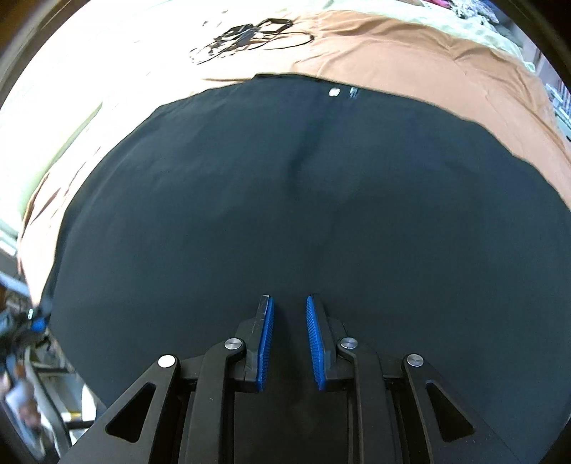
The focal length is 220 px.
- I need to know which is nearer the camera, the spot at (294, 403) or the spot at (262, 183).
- The spot at (294, 403).
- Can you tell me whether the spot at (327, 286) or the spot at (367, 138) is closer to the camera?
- The spot at (327, 286).
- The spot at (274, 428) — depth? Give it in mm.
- 87 millimeters.
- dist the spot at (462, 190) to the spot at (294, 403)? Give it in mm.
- 181 millimeters.
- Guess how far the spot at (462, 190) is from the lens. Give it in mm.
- 125 millimeters.
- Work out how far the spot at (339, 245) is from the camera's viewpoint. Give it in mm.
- 124 millimeters.
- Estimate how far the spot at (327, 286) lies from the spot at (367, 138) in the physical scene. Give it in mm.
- 123 millimeters.
